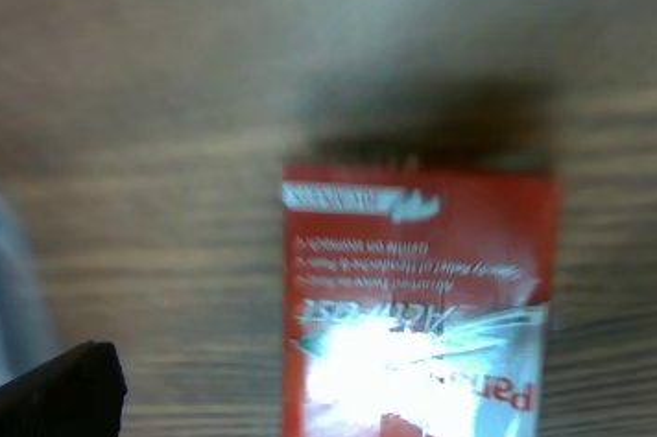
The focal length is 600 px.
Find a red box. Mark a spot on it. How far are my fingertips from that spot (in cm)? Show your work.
Where the fingertips would meet: at (393, 377), depth ≈ 9.5 cm
Red box: at (419, 244), depth ≈ 15.3 cm
Forward = object depth − fingertip depth = 15.3 − 9.5 = 5.8 cm
Right of the fingertips ≈ 0.6 cm
Down from the fingertips ≈ -1.3 cm
Total distance = √(forward² + right² + down²) = √(5.8² + 0.6² + (-1.3)²) = 6.0 cm
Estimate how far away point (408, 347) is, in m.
0.16
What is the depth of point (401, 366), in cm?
15.7
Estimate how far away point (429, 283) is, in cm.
15.4
